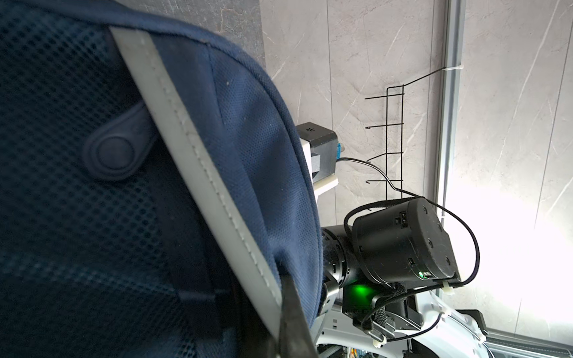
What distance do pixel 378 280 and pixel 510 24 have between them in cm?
66.2

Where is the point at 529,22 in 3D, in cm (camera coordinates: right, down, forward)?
(53.9, -32.6, 49.4)

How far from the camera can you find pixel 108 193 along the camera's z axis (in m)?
0.061

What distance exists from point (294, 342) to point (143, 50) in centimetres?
8.6

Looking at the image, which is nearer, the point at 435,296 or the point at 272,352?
the point at 272,352

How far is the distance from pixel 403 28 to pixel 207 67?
68.1cm

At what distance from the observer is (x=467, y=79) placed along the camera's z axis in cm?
55.7

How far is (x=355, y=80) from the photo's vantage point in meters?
0.638

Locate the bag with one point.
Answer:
(63, 217)

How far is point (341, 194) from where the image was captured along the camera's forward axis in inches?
29.71

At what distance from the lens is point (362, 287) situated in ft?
0.733

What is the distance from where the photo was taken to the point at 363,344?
16.95 inches

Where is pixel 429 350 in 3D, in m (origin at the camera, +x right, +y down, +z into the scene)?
(0.218, 0.244, 0.364)

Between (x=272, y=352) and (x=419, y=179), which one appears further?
(x=419, y=179)

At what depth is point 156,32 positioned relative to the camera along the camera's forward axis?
0.197ft

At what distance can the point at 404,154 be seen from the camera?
0.654 m

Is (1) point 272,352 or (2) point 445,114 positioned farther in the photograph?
(2) point 445,114
